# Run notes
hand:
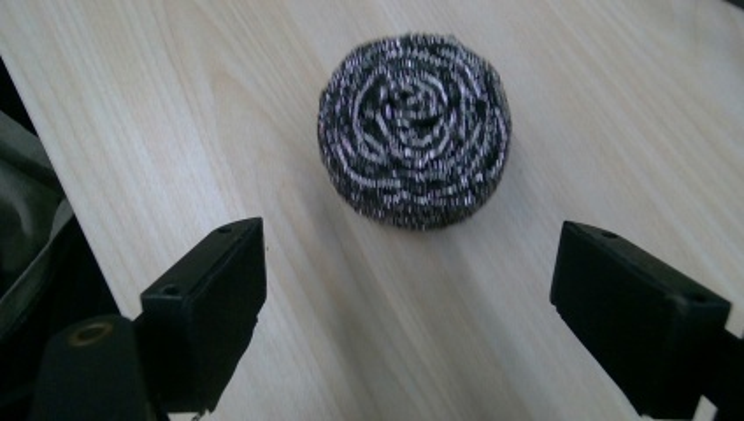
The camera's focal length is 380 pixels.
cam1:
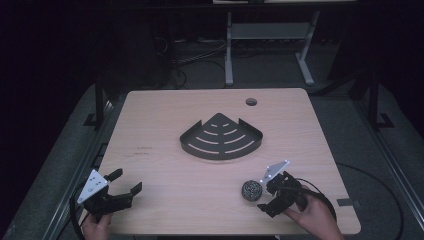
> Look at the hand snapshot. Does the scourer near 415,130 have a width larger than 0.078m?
no
